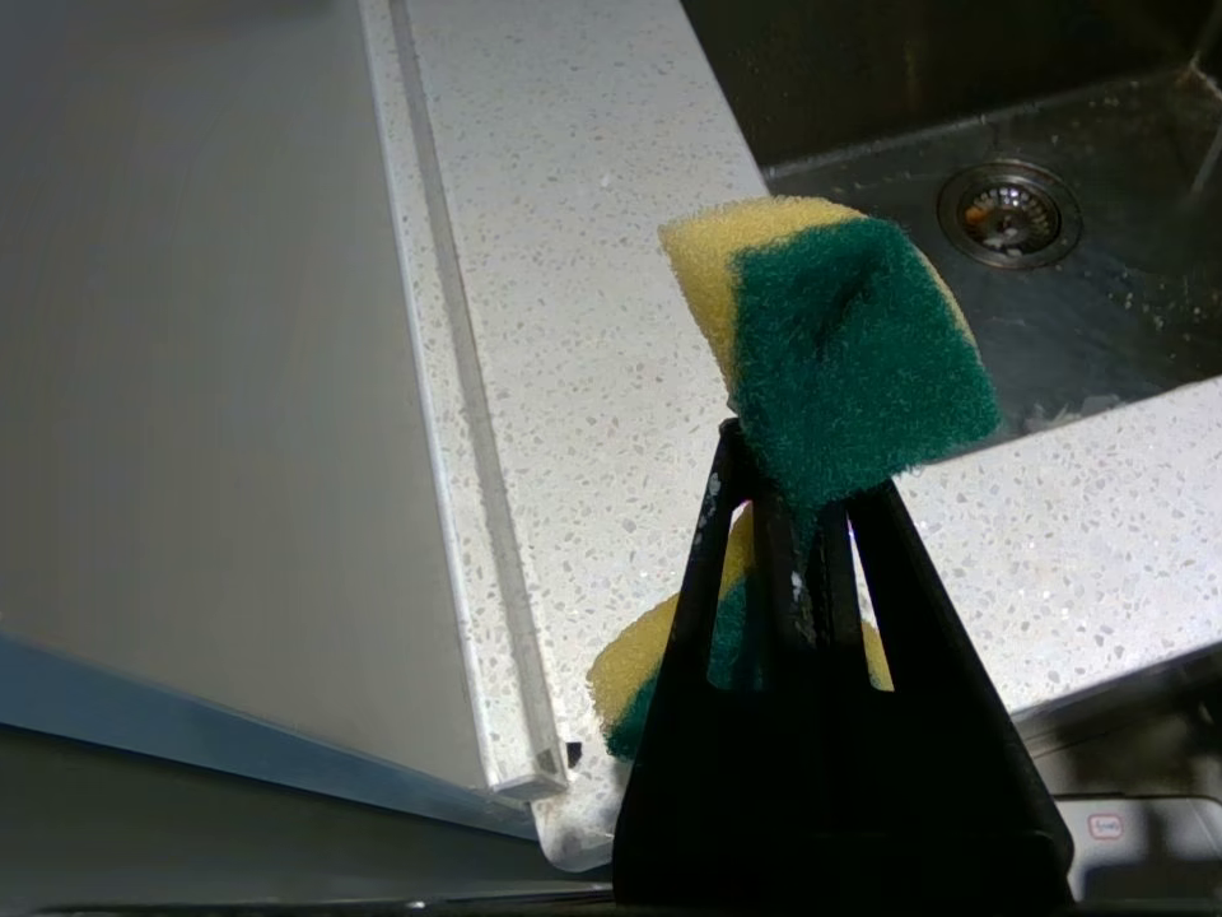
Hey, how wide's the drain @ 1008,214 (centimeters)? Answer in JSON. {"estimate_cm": 11.4}
